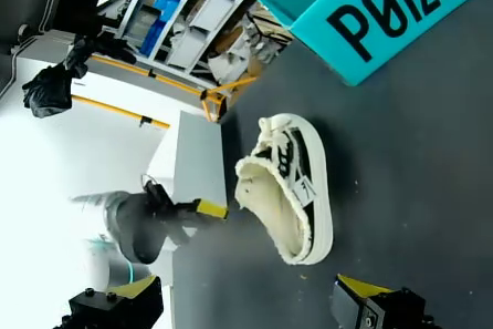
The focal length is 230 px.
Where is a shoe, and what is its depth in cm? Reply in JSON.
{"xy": [283, 184], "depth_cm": 29.0}
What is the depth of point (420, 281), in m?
0.197
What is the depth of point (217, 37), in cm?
202.0
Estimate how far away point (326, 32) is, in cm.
24.0
